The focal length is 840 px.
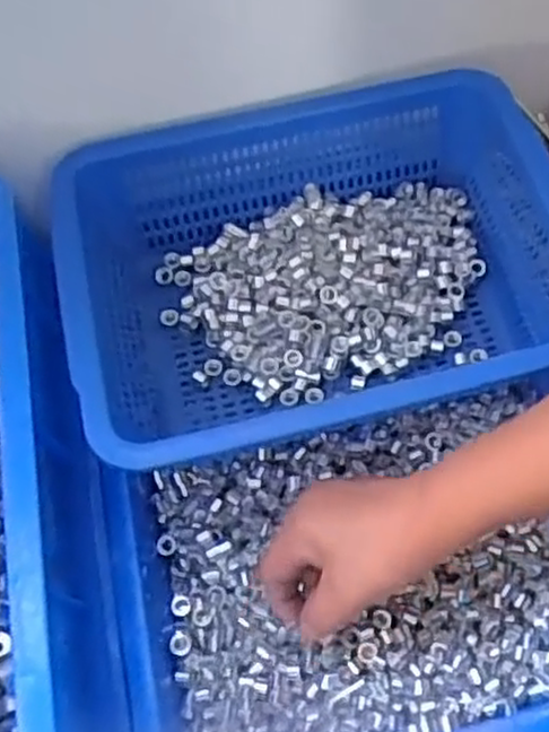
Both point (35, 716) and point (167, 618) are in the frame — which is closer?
point (35, 716)

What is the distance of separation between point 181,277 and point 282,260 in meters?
0.077

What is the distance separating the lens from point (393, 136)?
0.587 m

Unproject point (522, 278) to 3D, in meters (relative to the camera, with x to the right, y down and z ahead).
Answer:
(0.166, -0.059, 0.550)

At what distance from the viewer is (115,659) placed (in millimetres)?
486

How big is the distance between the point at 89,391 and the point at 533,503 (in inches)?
9.63

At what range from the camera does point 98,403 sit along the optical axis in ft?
1.549

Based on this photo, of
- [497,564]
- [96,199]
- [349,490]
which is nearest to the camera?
[349,490]

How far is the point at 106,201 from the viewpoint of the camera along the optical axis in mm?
572

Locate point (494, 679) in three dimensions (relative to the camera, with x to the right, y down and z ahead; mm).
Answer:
(131, 186, 491)

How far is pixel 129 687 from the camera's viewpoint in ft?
1.584

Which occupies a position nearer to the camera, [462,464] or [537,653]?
[462,464]

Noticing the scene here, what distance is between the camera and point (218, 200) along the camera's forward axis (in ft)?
1.979

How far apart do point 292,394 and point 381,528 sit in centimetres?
15.0

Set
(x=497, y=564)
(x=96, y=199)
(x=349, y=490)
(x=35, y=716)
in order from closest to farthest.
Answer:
(x=35, y=716)
(x=349, y=490)
(x=497, y=564)
(x=96, y=199)

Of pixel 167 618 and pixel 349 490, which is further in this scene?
pixel 167 618

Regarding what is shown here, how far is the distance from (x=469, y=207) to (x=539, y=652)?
1.017 ft

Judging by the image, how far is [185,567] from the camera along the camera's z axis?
55.5 centimetres

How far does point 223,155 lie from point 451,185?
0.562 ft

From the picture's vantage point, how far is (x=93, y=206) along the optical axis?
559mm

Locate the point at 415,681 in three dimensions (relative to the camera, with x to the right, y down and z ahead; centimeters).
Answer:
(8.3, 18.6, 49.3)

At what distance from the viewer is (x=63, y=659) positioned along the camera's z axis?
46.4 cm

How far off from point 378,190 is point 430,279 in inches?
3.43
